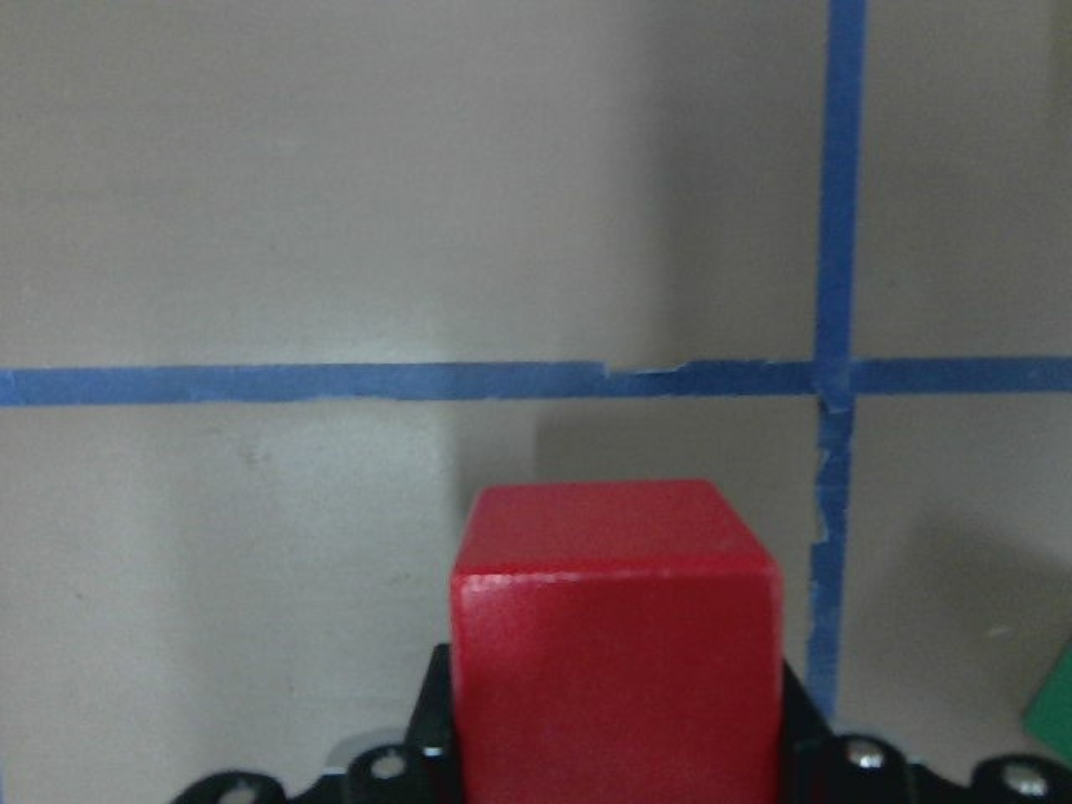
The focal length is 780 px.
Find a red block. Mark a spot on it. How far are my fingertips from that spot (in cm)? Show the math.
Where the fingertips would meet: pixel (600, 683), depth ≈ 16.0 cm
Red block: pixel (615, 607), depth ≈ 11.3 cm
Ahead = object depth - fingertip depth = 11.3 - 16.0 = -4.7 cm
Right of the fingertips ≈ -0.2 cm
Down from the fingertips ≈ -2.8 cm
Total distance = sqrt(ahead^2 + right^2 + down^2) = sqrt((-4.7)^2 + (-0.2)^2 + (-2.8)^2) = 5.5 cm
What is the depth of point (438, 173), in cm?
20.4
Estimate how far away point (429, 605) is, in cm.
21.8
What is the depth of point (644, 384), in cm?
21.2
